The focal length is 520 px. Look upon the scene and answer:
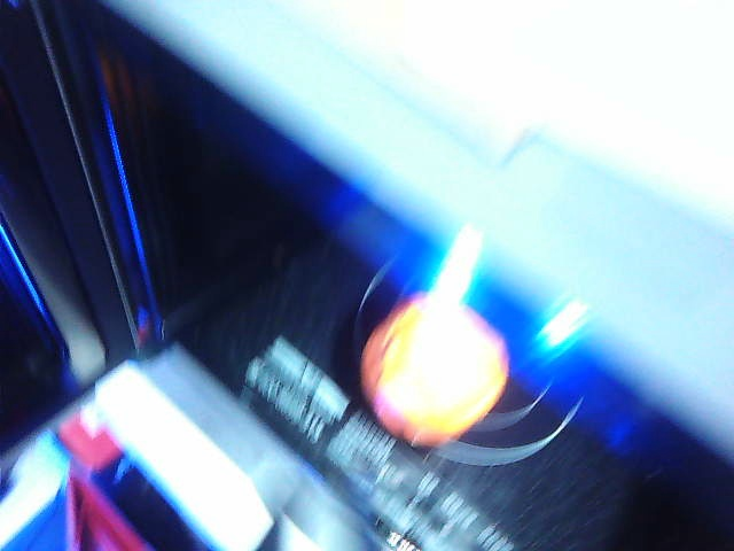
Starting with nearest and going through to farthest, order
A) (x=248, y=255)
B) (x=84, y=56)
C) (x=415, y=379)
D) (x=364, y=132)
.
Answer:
(x=364, y=132), (x=84, y=56), (x=415, y=379), (x=248, y=255)

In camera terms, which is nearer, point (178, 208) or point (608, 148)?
point (608, 148)

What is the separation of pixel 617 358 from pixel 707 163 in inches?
3.20

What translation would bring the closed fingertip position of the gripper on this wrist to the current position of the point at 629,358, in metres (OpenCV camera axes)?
(0.062, -0.019, 0.013)

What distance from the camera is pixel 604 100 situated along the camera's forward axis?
0.532 feet

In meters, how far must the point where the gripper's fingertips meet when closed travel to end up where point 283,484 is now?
0.272

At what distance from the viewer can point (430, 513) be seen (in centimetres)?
29.3

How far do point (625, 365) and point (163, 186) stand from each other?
22.1cm

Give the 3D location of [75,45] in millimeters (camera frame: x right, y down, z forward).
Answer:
(-98, -75, 172)

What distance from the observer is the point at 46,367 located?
289 millimetres

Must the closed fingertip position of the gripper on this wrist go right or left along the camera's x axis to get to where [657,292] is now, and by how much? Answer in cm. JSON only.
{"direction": "right", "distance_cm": 7.5}

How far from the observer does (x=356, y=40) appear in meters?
0.156

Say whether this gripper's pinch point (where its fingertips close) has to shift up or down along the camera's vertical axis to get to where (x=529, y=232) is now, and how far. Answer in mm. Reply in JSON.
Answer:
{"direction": "up", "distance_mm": 47}

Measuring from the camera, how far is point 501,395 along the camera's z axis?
0.346 metres

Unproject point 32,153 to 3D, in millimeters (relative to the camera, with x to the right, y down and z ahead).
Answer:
(-128, -45, 197)

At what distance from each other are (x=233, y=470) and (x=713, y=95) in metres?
0.332

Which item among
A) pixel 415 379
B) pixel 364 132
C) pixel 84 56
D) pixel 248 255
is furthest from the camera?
pixel 248 255

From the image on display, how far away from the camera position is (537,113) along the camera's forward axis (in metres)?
0.151

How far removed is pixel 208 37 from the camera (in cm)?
14.6

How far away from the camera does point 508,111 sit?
14.8 centimetres

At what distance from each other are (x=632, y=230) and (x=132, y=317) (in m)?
0.268

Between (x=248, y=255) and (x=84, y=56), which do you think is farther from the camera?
(x=248, y=255)

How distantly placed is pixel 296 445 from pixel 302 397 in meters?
0.029

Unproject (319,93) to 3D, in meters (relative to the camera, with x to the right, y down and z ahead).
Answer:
(-0.015, -0.048, 0.140)

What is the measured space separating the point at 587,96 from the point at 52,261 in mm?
231

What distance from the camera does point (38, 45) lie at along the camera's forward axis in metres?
0.170

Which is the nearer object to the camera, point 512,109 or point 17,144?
point 512,109
